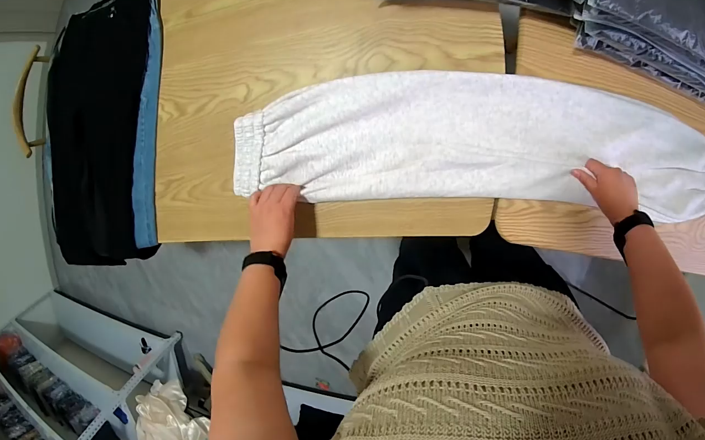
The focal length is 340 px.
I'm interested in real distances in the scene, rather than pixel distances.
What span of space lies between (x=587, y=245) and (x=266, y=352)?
502 millimetres

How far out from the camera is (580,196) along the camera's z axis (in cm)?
44.9

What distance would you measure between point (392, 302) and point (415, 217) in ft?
0.519

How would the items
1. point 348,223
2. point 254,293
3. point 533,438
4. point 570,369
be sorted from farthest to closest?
1. point 348,223
2. point 254,293
3. point 570,369
4. point 533,438

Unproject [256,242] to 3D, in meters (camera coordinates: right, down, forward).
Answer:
(-0.145, 0.031, 0.499)

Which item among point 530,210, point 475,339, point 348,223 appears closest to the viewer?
point 475,339

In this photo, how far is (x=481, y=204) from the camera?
51.6 centimetres

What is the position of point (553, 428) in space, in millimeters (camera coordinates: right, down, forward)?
(117, 122, 148)

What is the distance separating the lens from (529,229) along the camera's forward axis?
492 millimetres

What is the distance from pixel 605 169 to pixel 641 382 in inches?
13.78

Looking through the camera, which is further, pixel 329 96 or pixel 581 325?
pixel 329 96

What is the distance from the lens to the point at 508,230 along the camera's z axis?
19.86 inches

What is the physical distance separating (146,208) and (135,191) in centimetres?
5.0

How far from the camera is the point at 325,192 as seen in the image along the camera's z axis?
526 millimetres

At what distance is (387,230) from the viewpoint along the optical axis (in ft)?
1.850

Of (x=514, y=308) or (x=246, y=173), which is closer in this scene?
(x=514, y=308)

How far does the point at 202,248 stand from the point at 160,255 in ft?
1.197

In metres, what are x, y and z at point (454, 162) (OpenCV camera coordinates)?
(0.143, -0.084, 0.469)

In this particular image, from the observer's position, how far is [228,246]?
4.780ft

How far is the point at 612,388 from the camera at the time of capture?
157 mm

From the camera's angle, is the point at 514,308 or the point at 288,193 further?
the point at 288,193

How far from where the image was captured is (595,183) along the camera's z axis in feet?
1.340

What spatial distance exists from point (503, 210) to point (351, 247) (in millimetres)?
933
